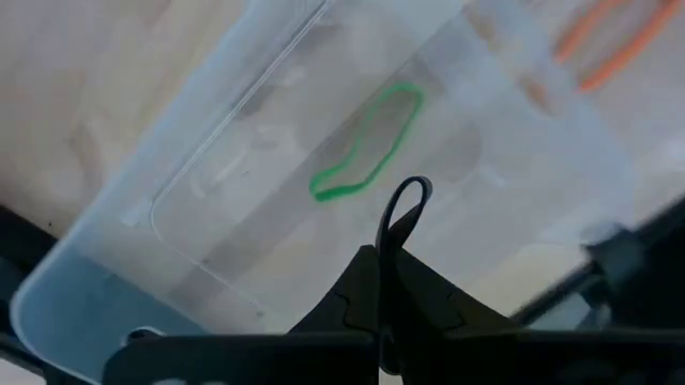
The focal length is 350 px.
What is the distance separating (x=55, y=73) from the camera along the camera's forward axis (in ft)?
0.529

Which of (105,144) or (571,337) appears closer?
(571,337)

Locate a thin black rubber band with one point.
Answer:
(405, 205)

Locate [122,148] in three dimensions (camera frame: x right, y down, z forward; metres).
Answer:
(-0.115, -0.025, 0.178)

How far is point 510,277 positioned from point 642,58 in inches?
5.65

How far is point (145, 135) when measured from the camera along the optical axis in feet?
0.577

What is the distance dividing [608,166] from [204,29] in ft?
0.759

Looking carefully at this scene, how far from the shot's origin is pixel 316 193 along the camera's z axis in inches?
7.72

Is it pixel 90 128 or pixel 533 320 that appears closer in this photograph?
pixel 90 128

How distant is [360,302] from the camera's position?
6.9 centimetres

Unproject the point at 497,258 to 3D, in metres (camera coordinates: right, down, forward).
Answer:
(0.098, 0.040, 0.224)

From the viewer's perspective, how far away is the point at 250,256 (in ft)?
0.689

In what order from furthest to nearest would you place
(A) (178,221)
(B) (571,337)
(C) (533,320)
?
(C) (533,320) > (A) (178,221) > (B) (571,337)

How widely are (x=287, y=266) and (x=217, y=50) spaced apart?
4.97 inches

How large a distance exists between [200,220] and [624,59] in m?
0.243

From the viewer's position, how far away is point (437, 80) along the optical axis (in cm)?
17.5

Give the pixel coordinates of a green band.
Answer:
(367, 143)

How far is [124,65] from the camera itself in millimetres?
162

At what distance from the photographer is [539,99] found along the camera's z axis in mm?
183
